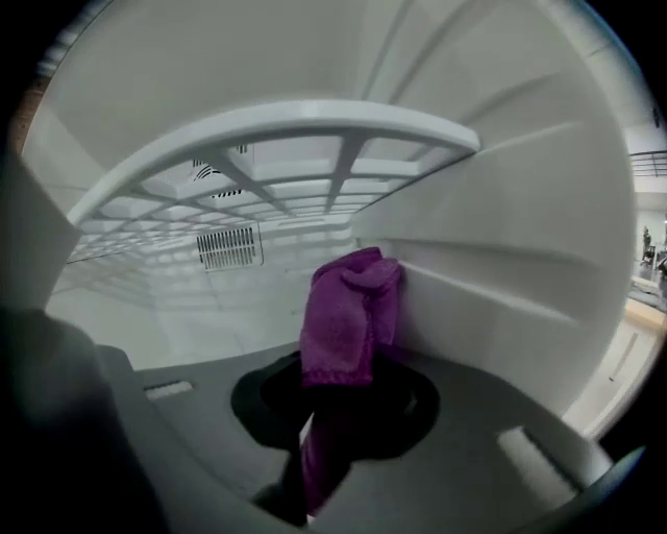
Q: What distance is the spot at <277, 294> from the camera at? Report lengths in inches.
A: It's about 7.7 in away.
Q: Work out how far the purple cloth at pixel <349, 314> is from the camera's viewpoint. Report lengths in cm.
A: I'd estimate 8.3 cm.
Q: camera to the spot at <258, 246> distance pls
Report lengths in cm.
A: Its depth is about 18.4 cm.
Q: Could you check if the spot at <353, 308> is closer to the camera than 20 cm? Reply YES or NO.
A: YES.
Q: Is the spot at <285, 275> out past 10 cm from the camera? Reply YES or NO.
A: YES.
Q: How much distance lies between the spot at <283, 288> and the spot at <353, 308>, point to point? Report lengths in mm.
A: 135 mm or so.
